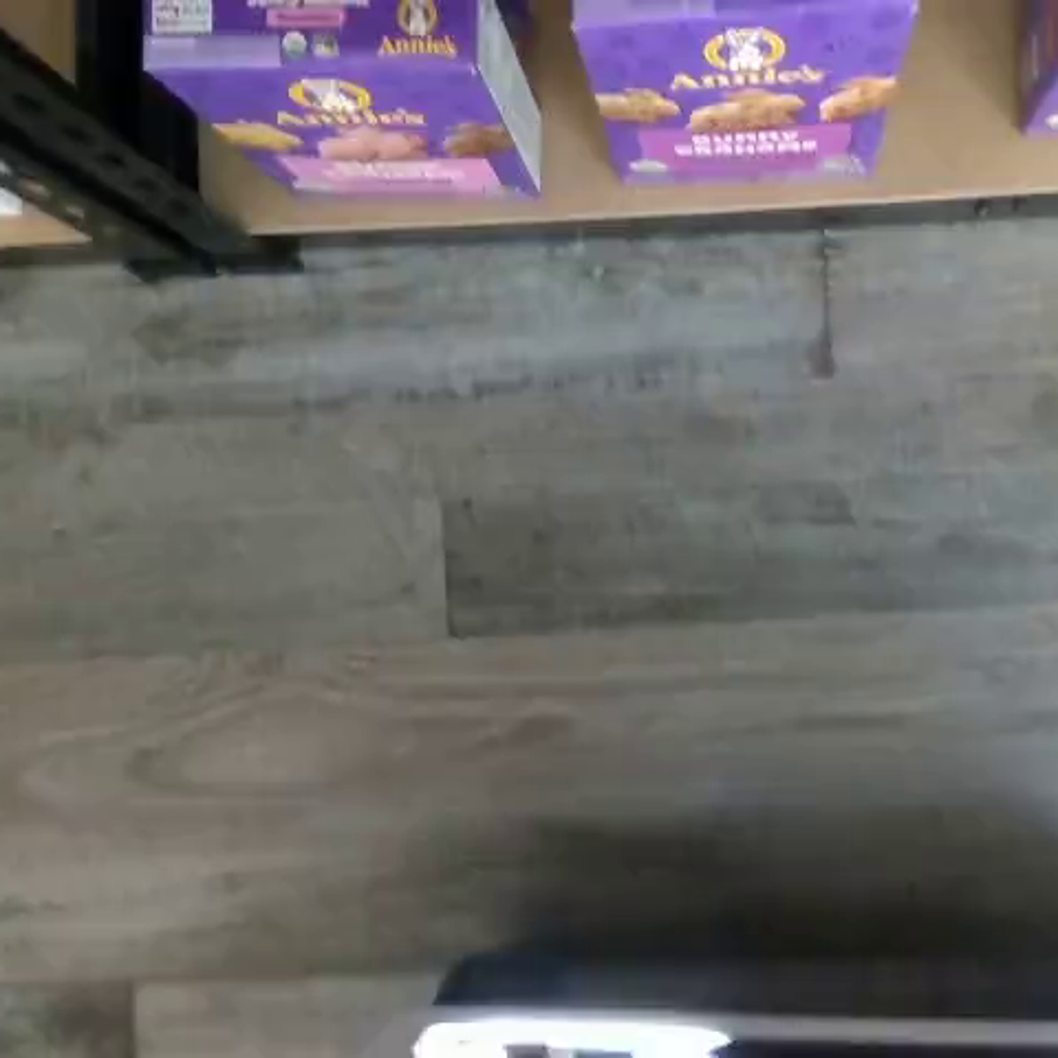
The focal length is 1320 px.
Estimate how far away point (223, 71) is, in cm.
54.7
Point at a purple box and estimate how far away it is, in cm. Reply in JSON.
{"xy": [353, 98], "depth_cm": 57.3}
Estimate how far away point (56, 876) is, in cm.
80.8
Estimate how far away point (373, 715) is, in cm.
80.0
